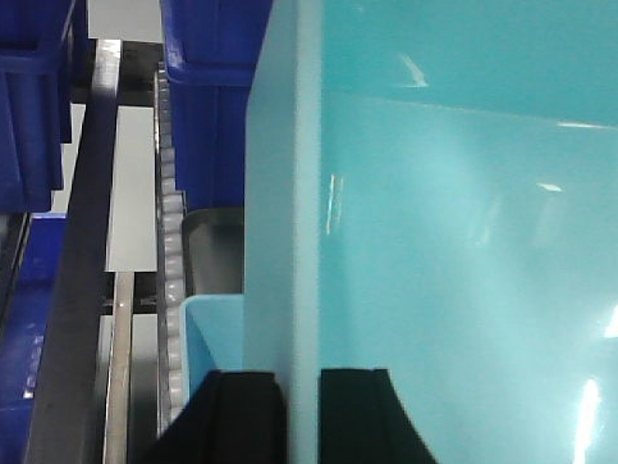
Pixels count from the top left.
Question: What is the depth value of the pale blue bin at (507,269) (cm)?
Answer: approximately 22.6 centimetres

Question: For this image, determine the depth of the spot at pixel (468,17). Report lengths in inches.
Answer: approximately 8.9 inches

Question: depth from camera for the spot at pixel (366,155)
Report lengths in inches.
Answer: approximately 9.3 inches

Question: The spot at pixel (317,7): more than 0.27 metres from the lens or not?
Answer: no

